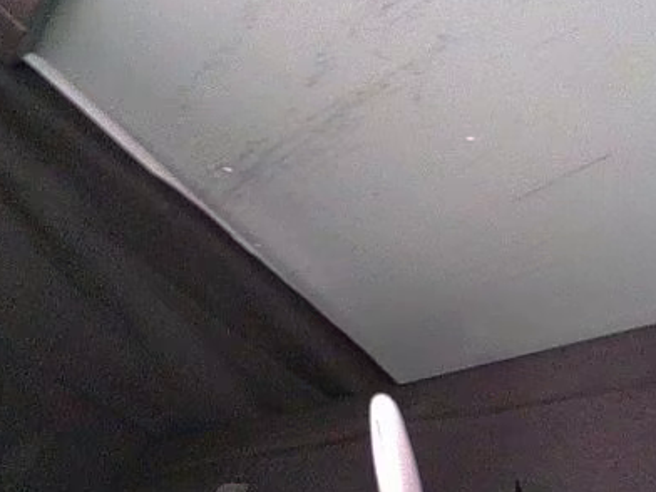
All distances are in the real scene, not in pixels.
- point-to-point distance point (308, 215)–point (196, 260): 19 cm
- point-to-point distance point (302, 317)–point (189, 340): 17 cm
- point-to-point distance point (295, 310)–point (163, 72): 40 cm
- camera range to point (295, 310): 101 cm
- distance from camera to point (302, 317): 101 cm
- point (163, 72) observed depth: 81 cm
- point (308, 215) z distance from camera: 91 cm
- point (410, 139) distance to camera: 74 cm
